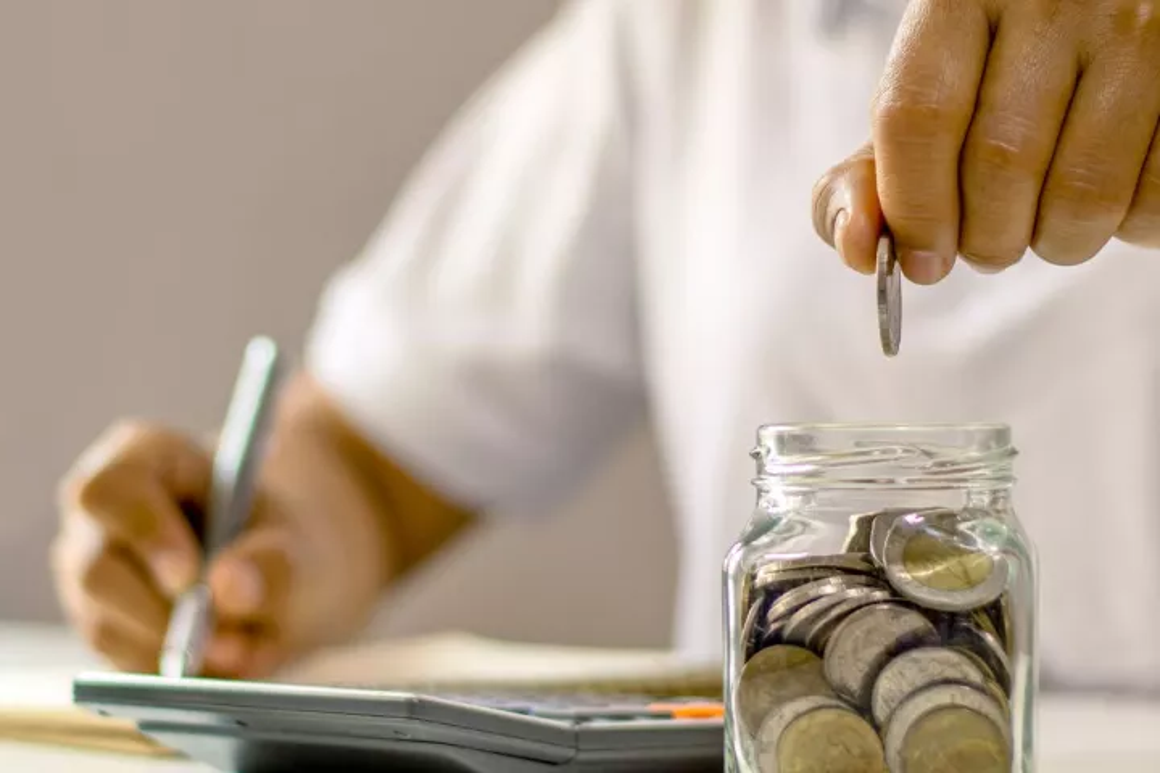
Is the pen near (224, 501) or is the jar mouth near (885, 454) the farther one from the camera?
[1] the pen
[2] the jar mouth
[1] the pen
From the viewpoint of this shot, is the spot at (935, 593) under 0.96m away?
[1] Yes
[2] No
[1] Yes
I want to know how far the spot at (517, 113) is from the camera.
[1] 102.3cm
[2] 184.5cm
[1] 102.3cm
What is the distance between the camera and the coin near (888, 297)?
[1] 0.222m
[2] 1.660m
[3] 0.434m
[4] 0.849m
[3] 0.434m
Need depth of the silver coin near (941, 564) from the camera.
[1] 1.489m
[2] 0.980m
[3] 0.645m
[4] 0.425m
[4] 0.425m
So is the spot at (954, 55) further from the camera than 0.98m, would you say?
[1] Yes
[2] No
[2] No
